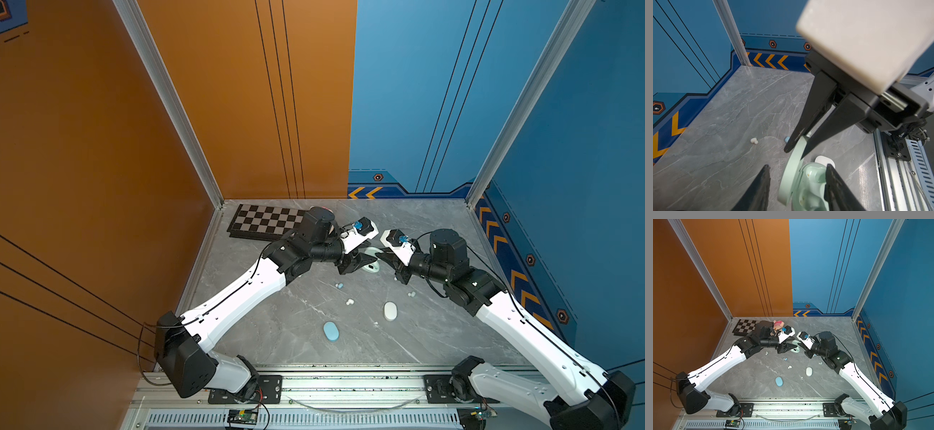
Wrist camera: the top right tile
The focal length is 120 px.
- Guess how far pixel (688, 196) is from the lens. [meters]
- 0.355 meters
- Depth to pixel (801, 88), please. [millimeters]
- 574 millimeters
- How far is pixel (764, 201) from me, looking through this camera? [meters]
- 0.084 meters
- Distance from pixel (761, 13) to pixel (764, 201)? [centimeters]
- 67.5 centimeters
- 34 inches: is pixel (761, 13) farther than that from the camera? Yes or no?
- No
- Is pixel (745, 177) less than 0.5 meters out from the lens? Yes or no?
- Yes
